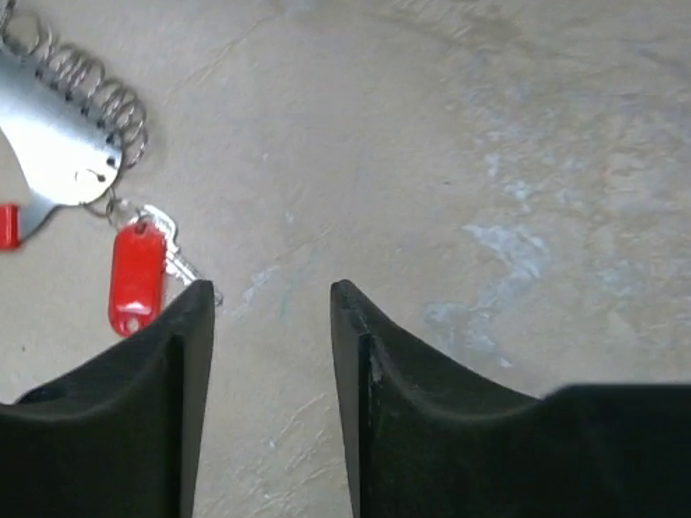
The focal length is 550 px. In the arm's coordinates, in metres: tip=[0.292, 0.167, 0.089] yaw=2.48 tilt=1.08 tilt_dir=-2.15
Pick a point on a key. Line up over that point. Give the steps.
Key: pixel (177, 267)
Spot straight below the gripper: (301, 306)
Error right in the picture ≈ -0.051 m
Error up in the picture ≈ 0.016 m
Picture right, in the arm's axes = (cos(yaw), sin(yaw)) = (cos(2.48), sin(2.48)) = (-0.789, 0.614)
Picture up, in the arm's axes = (-sin(yaw), cos(yaw)) = (-0.614, -0.789)
Move = error right × picture right + error up × picture up = -0.051 × (-0.789, 0.614) + 0.016 × (-0.614, -0.789) = (0.030, -0.044) m
New position = tip + move = (0.292, 0.167) + (0.030, -0.044) = (0.322, 0.123) m
Length of the move = √(0.030² + (-0.044)²) = 0.053 m
Lined up before moving (within 0.02 m)? 0.053 ≥ 0.02, so no
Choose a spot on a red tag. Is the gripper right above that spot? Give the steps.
Red tag: pixel (141, 246)
Spot straight below the gripper: (301, 306)
Error right in the picture ≈ -0.065 m
Error up in the picture ≈ 0.025 m
Picture right, in the arm's axes = (cos(yaw), sin(yaw)) = (cos(2.48), sin(2.48)) = (-0.789, 0.614)
Picture up, in the arm's axes = (-sin(yaw), cos(yaw)) = (-0.614, -0.789)
Move = error right × picture right + error up × picture up = -0.065 × (-0.789, 0.614) + 0.025 × (-0.614, -0.789) = (0.036, -0.060) m
New position = tip + move = (0.292, 0.167) + (0.036, -0.060) = (0.328, 0.107) m
Length of the move = √(0.036² + (-0.060)²) = 0.070 m
Lined up (within 0.02 m)? 0.070 ≥ 0.02, so no
